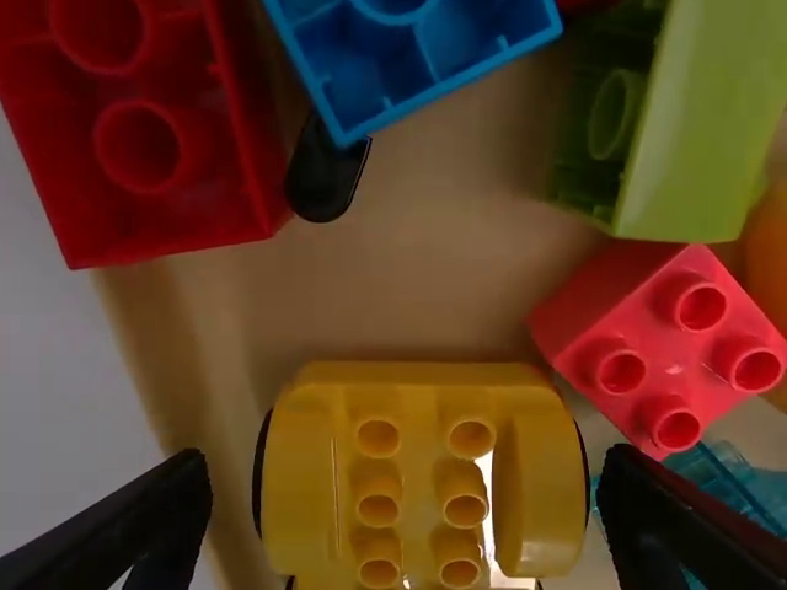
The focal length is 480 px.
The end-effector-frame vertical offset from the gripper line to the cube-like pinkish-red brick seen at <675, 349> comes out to three centimetres up.
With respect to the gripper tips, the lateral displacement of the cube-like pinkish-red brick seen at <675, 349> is five centimetres to the right.
